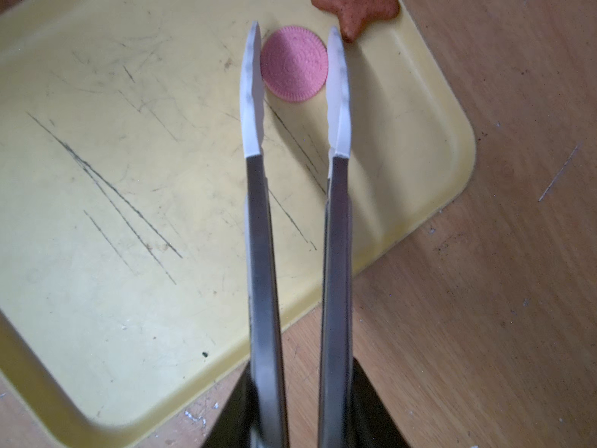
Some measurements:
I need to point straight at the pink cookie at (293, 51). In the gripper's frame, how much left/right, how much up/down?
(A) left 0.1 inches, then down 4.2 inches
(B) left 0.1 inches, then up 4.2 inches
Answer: (B) left 0.1 inches, then up 4.2 inches
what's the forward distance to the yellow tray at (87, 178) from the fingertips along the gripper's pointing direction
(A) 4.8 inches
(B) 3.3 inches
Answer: (B) 3.3 inches
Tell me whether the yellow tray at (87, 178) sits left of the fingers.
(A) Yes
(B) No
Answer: (A) Yes
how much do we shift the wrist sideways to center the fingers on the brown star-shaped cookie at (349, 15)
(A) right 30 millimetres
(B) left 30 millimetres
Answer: (A) right 30 millimetres
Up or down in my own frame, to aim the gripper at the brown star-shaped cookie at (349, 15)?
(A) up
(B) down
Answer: (A) up
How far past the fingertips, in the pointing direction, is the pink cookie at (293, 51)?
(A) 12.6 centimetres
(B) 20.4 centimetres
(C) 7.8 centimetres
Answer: (A) 12.6 centimetres
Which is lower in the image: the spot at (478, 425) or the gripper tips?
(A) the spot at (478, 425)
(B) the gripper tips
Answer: (A) the spot at (478, 425)
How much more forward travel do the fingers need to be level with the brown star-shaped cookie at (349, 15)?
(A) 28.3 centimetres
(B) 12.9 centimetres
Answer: (B) 12.9 centimetres
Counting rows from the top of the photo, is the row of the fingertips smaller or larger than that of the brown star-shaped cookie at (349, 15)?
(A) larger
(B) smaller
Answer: (A) larger
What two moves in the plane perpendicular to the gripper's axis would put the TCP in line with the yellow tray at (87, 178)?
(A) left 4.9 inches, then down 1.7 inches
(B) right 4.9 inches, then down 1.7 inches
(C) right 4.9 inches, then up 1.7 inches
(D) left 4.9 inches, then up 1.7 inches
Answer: (D) left 4.9 inches, then up 1.7 inches
